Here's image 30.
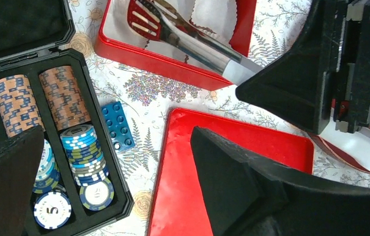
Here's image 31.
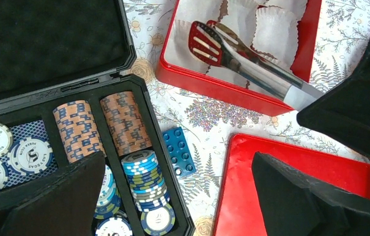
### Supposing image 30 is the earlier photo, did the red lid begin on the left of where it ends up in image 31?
Yes.

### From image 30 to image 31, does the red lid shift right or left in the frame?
Right.

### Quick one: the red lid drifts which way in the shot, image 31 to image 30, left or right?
Left.

